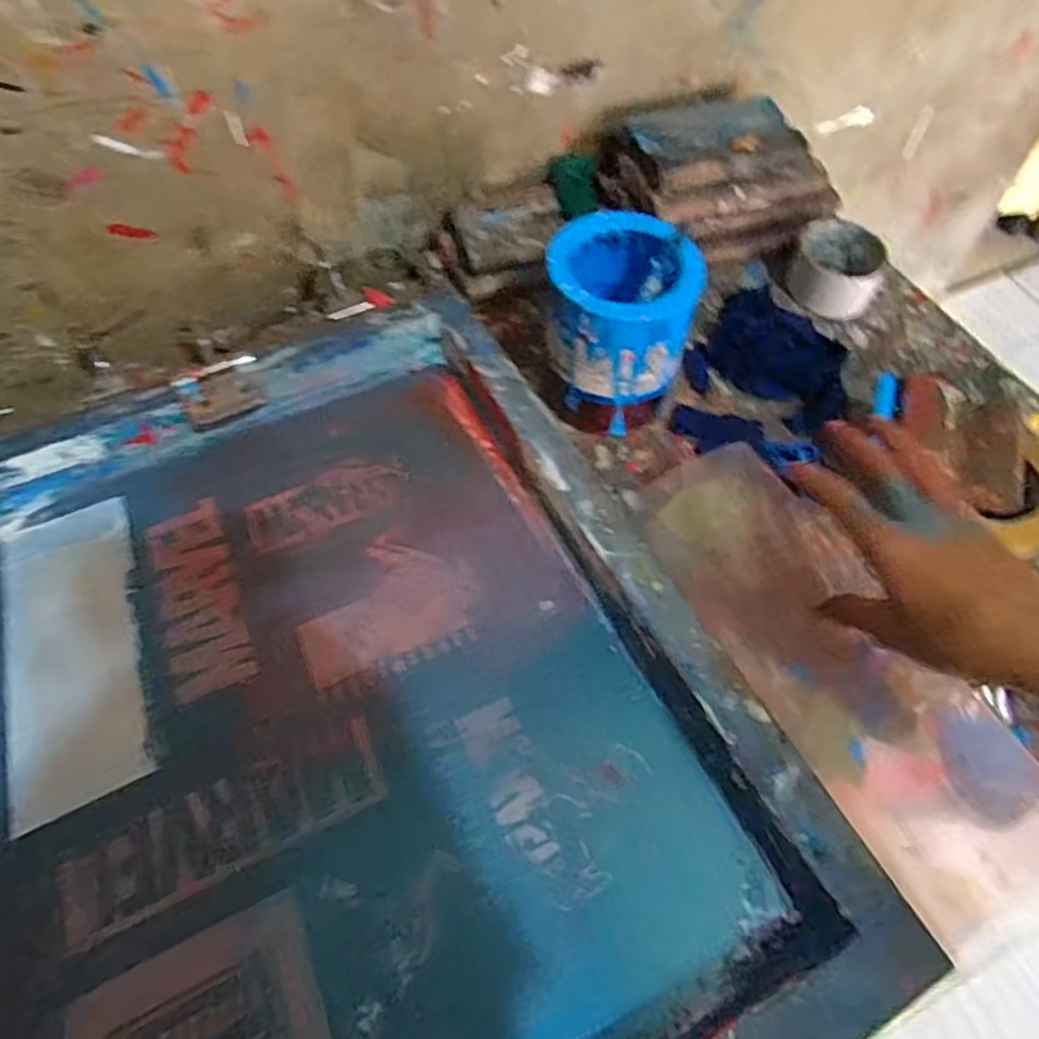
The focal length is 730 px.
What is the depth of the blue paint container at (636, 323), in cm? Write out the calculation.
Endpoints: (623, 210), (623, 437)
True size ≈ 17.4 cm
Size in the image = 437 - 210 = 227 px
Distance from the camera = focal length · true size / size in the image = 730 · 17.4 / 227 = 56.0 cm
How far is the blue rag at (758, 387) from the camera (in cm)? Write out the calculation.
Endpoints: (767, 283), (768, 464)
True size ≈ 15.2 cm
Size in the image = √((768 - 767)² + (464 - 283)²) = 181 px
Distance from the camera = focal length · true size / size in the image = 730 · 15.2 / 181 = 61.3 cm
